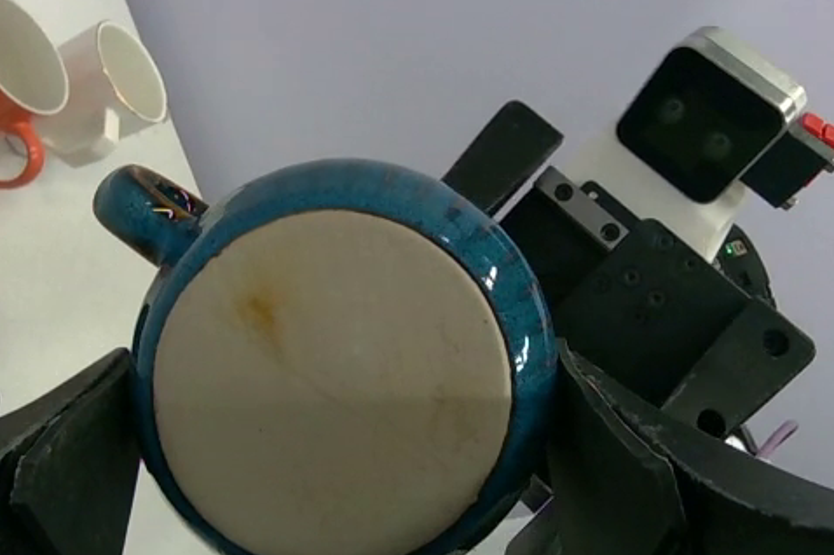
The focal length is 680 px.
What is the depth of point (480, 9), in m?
0.78
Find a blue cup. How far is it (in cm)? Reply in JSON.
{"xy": [344, 341], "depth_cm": 11.6}
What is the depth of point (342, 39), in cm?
81.3
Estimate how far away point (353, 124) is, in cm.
82.4
